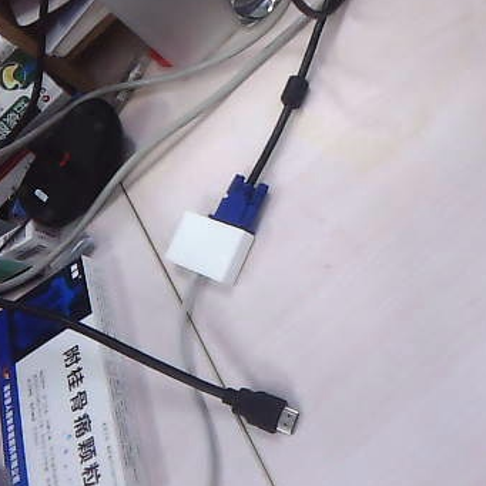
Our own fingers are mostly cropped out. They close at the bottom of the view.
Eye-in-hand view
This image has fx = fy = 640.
find the forward offset of the blue-and-white medicine box at <73, 424> from the fingertips along the gripper's axis
Roughly is fine.
It's 10in.
side-to-side offset of the blue-and-white medicine box at <73, 424> from fingertips
Roughly is fine.
Maybe 6in to the left.
Is the gap between the fingertips and the blue plug at <240, 204> smaller than 20in? Yes or no?
Yes.
Give the along-axis distance from the fingertip plane to the black plug at <264, 411>. Roughly is fine.
Approximately 9in.
